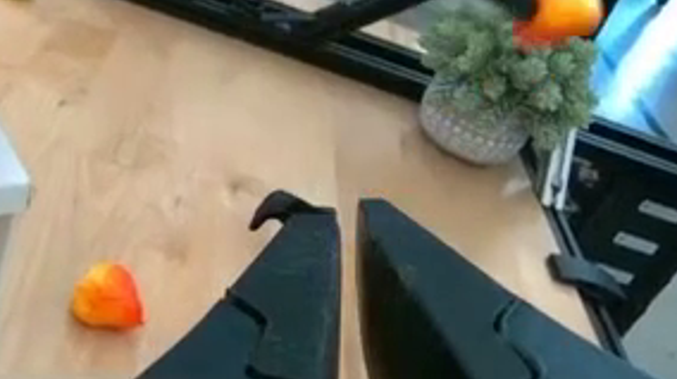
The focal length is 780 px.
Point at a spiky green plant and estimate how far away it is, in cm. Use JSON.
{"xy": [516, 84], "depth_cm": 58.4}
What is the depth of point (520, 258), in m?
0.560
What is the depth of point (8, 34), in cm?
57.4
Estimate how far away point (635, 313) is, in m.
0.802
